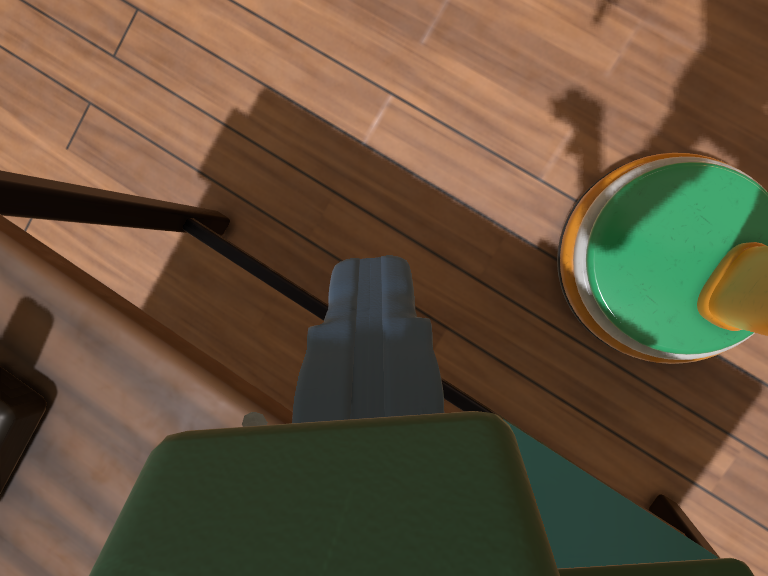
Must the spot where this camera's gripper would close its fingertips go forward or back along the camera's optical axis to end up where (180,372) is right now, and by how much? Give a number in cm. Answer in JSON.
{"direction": "forward", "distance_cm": 33.6}

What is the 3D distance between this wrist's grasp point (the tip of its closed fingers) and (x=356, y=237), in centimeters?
120.3

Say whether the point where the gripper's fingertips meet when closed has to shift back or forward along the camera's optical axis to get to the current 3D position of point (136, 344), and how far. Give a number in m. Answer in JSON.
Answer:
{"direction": "forward", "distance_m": 0.341}

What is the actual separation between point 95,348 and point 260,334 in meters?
0.902

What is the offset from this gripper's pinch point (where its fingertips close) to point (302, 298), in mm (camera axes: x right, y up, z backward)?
(-161, -22, -1006)

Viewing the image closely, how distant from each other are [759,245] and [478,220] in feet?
1.767

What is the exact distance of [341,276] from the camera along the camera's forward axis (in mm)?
153

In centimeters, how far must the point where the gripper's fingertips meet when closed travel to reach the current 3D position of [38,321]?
47.2

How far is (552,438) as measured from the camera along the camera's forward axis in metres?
1.310

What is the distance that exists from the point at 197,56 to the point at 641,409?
131.3 cm

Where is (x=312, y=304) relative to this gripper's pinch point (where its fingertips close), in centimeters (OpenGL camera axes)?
(-14.0, -3.4, -100.3)

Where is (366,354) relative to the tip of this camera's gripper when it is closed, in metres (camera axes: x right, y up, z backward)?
(0.000, -0.015, 0.049)

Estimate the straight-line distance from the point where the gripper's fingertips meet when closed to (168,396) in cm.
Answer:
39.7

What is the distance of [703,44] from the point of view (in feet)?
4.005

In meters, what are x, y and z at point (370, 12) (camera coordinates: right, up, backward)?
(-0.031, 0.630, -1.335)

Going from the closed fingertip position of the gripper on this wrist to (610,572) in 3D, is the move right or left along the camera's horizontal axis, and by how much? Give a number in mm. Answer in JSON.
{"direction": "right", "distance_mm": 26}

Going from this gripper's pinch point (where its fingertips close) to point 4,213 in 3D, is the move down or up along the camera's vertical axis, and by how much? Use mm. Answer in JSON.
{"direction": "up", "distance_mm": 97}

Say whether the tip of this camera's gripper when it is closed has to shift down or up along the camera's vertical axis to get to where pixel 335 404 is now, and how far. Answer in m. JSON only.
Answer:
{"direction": "down", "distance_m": 0.022}

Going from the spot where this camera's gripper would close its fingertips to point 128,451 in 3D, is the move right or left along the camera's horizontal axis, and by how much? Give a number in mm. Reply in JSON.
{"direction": "left", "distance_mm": 222}

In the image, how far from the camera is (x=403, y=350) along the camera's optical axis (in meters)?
0.118
